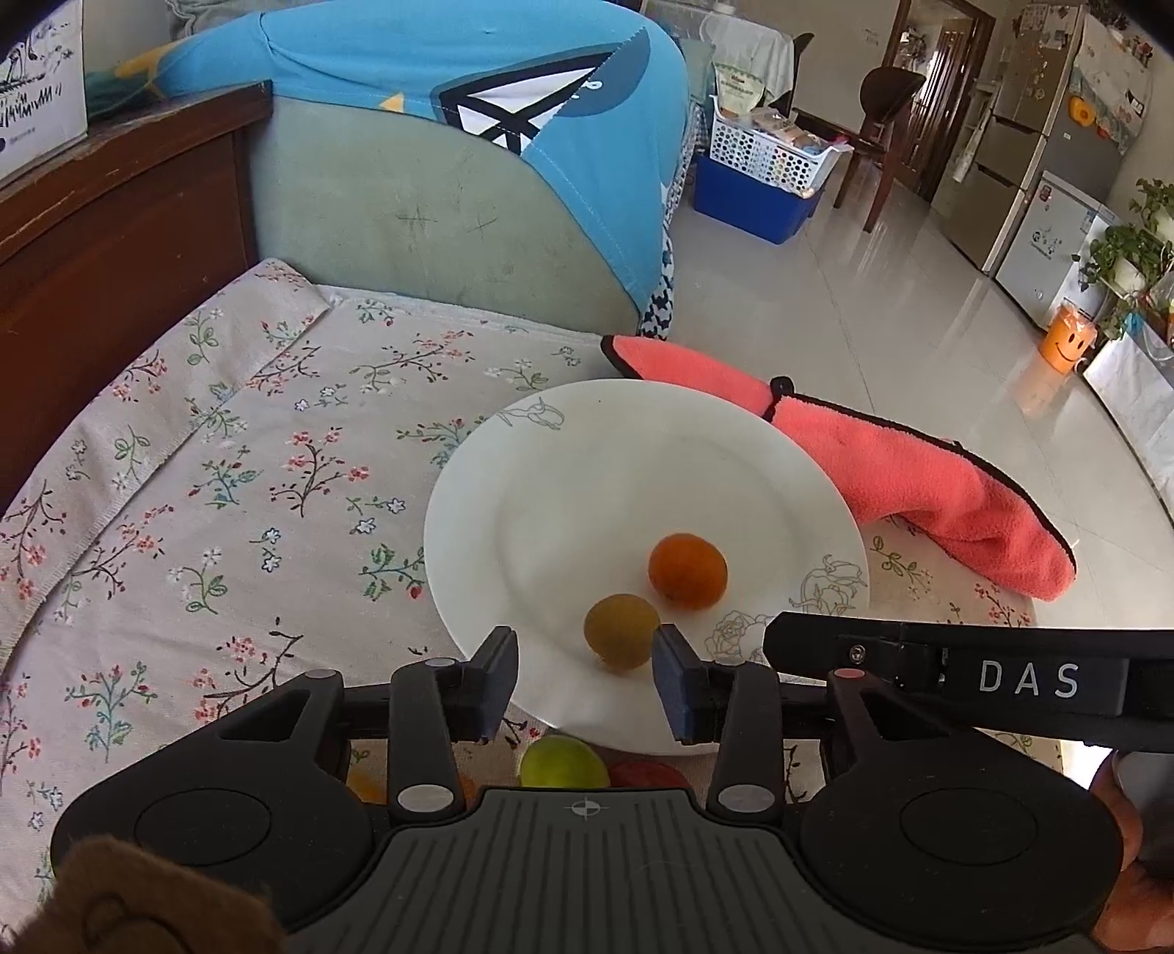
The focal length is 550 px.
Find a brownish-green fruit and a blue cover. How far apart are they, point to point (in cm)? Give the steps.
Brownish-green fruit: pixel (621, 624), depth: about 20.1 cm
Blue cover: pixel (446, 61), depth: about 24.8 cm
Gap in the image plane: about 33.5 cm
Depth gap = 24.8 - 20.1 = 4.7 cm
Total distance = sqrt(gap in the image plane^2 + depth gap^2) = sqrt(33.5^2 + 4.7^2) = 33.8 cm
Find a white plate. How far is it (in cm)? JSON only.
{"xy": [552, 508], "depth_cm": 25.8}
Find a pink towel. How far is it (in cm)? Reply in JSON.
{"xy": [886, 468], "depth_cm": 27.6}
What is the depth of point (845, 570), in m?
0.24
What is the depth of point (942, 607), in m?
0.26
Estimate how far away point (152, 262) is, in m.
0.24
